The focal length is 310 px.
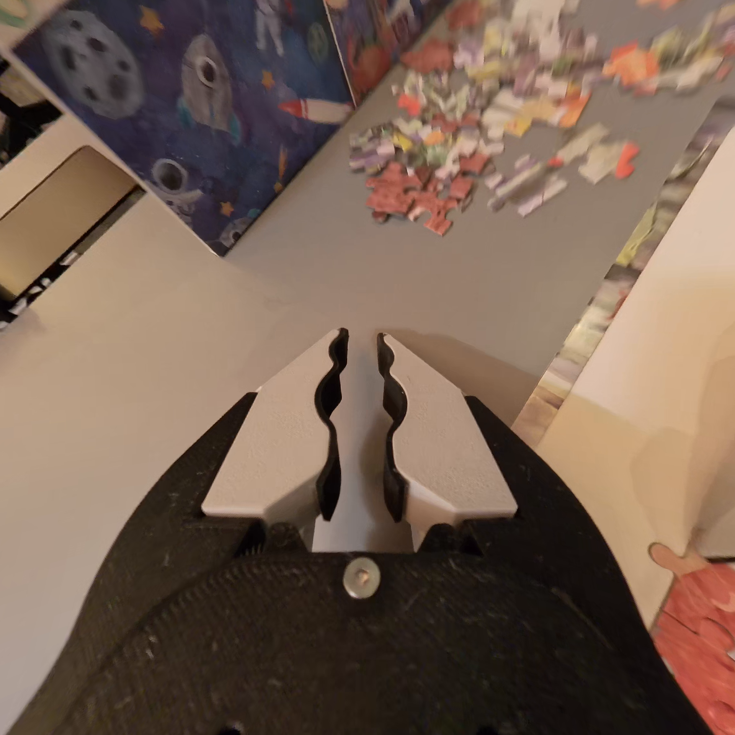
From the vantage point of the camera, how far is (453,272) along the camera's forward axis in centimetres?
17.4

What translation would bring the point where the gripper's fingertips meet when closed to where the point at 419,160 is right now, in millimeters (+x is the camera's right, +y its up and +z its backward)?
(33, 116, -42)

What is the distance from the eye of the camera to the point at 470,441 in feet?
0.26

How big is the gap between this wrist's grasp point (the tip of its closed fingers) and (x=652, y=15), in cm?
28.8

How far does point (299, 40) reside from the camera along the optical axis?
17.9 cm

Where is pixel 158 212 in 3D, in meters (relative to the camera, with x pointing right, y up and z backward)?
(-0.160, 0.118, -0.235)

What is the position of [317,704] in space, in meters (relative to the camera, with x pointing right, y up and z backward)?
(-0.006, -0.042, -0.038)

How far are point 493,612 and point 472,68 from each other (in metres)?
0.30

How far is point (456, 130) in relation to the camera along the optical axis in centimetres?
19.8

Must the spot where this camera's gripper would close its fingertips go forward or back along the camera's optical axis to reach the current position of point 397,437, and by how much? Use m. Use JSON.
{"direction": "back", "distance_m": 0.072}

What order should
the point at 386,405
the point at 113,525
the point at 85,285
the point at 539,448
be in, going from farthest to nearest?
the point at 85,285, the point at 113,525, the point at 539,448, the point at 386,405

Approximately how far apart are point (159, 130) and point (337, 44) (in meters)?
0.13

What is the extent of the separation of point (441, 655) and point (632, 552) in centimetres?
12.7

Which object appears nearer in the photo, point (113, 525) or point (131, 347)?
point (113, 525)

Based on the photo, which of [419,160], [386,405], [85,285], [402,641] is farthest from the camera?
[85,285]

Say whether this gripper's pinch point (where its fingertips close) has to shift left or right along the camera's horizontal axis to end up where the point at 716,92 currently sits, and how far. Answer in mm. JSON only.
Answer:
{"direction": "right", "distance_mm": 198}

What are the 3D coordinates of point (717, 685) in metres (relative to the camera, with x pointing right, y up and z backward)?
(0.120, -0.109, -0.105)

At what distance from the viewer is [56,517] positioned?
0.562ft

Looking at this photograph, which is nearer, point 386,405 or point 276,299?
point 386,405

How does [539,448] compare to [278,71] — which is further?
[278,71]

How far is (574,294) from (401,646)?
16.9 cm

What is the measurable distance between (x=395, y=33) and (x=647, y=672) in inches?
13.24

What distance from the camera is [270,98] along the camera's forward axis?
0.18m

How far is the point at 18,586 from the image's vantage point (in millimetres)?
163

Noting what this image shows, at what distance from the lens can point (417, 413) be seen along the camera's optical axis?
89 mm

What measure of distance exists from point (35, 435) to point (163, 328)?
3.97 inches

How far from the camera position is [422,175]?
0.617 ft
